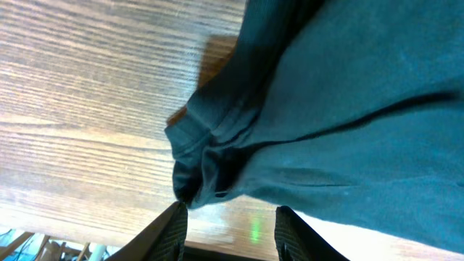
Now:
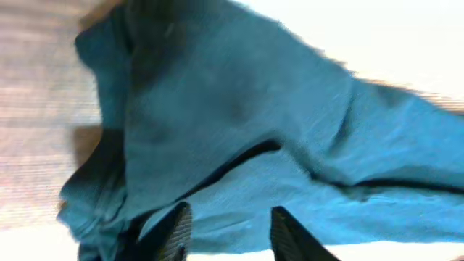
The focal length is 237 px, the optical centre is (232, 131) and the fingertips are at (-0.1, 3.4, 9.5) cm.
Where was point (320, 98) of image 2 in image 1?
out of view
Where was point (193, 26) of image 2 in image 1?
out of view
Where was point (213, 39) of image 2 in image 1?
out of view
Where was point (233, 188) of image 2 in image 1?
[364, 143]
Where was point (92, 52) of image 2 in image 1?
out of view
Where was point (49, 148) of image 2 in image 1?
[178, 55]
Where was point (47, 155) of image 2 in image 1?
[173, 63]
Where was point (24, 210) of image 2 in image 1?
[138, 116]
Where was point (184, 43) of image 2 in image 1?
out of view
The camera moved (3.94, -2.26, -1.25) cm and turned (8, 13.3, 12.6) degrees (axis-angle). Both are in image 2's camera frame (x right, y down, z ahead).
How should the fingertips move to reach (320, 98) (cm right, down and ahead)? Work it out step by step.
In image 1: out of view, so can't triangulate
Depth ~ 13.3 cm
Right of the camera = (x - centre x) * depth / focal length = (320 - 232) * 13.3 / 237 = 4.9 cm
Down from the camera = (y - centre y) * depth / focal length = (98 - 131) * 13.3 / 237 = -1.9 cm
Offset = (right, down, depth) - fingertips = (4.9, -1.9, 13.3) - (-0.1, 3.4, 9.5) = (5.0, -5.3, 3.8) cm
Between the fingers? no
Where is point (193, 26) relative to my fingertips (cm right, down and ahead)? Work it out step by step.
In image 1: out of view, so can't triangulate
Depth ~ 9.7 cm
Right of the camera = (x - centre x) * depth / focal length = (193 - 232) * 9.7 / 237 = -1.6 cm
Down from the camera = (y - centre y) * depth / focal length = (26 - 131) * 9.7 / 237 = -4.3 cm
Offset = (right, down, depth) - fingertips = (-1.6, -4.3, 9.7) - (-0.1, 3.4, 9.5) = (-1.5, -7.7, 0.2) cm
Between the fingers? no
